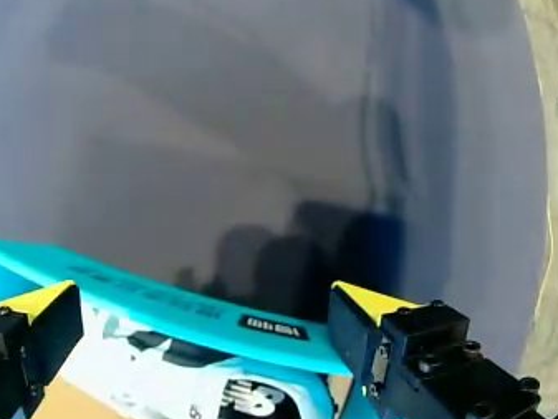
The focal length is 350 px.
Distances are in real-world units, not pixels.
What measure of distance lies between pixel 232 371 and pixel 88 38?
1.437 ft

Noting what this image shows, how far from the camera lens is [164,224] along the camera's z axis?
0.351 meters

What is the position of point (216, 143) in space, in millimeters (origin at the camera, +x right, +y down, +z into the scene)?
(-67, -70, 364)

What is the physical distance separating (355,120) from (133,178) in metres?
0.253

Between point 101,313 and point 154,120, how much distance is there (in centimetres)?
22.1

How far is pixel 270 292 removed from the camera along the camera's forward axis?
345 millimetres

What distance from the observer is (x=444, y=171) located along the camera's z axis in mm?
368

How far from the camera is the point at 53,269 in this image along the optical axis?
217 millimetres

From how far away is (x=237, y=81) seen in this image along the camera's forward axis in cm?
37.5

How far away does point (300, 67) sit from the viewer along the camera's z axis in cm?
37.9

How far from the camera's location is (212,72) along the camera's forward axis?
376 millimetres

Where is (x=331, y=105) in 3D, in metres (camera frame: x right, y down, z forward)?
(0.061, -0.113, 0.374)

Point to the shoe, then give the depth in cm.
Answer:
(194, 386), 23.5 cm

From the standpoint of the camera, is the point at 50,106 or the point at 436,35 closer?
the point at 50,106

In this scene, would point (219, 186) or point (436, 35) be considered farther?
point (436, 35)

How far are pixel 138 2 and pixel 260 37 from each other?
0.186 meters

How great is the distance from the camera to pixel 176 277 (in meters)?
0.344
